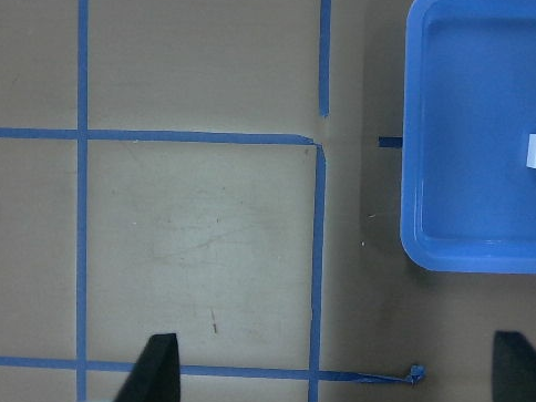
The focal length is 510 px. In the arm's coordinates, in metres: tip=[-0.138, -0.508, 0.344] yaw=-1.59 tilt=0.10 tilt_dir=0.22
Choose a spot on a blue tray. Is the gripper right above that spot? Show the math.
Blue tray: at (511, 62)
Going straight down, the gripper lands at: (322, 204)
Error right in the picture ≈ 0.184 m
Error up in the picture ≈ 0.136 m
Picture right, in the arm's axes = (cos(yaw), sin(yaw)) = (cos(-1.59), sin(-1.59)) = (-0.019, -1.000)
Picture up, in the arm's axes = (-sin(yaw), cos(yaw)) = (1.000, -0.019)
Move = error right × picture right + error up × picture up = 0.184 × (-0.019, -1.000) + 0.136 × (1.000, -0.019) = (0.133, -0.187) m
Target = tip + move = (-0.138, -0.508) + (0.133, -0.187) = (-0.005, -0.695) m
Length of the move = √(0.133² + (-0.187)²) = 0.229 m
Lined up (within 0.02 m)? 0.229 ≥ 0.02, so no
